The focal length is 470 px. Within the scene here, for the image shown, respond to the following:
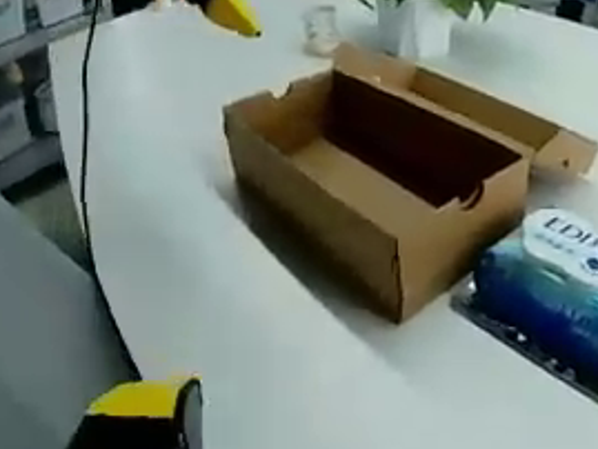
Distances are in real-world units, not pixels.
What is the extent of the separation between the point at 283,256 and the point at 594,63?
2.464 ft

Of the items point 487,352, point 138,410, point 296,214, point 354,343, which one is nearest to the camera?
point 138,410

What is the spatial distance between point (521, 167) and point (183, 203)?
365 millimetres

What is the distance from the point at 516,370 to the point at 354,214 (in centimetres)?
16.4

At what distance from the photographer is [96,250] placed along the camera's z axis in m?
0.486

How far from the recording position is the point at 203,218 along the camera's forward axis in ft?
1.650

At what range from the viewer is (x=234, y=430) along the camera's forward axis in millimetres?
308

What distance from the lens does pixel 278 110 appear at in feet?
1.780

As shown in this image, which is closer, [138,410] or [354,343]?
[138,410]

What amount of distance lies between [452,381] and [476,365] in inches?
0.89

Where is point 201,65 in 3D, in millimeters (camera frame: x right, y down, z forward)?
(-217, -310, 919)

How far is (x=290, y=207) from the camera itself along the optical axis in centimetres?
43.9

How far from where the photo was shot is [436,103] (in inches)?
24.03

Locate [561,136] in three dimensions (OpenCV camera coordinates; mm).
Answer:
(224, -75, 354)

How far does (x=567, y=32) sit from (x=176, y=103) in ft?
2.951

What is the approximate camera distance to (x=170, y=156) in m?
0.624

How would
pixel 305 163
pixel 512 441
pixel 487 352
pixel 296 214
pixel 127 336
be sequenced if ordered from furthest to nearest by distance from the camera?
pixel 305 163 > pixel 296 214 > pixel 127 336 > pixel 487 352 > pixel 512 441

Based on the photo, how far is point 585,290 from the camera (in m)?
0.267

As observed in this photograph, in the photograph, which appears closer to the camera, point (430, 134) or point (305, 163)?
point (430, 134)

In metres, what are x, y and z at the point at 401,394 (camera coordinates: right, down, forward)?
(0.064, 0.119, 0.309)

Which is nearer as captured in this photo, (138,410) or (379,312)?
(138,410)

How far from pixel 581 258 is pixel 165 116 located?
64.4cm

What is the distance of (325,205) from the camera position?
1.223 ft
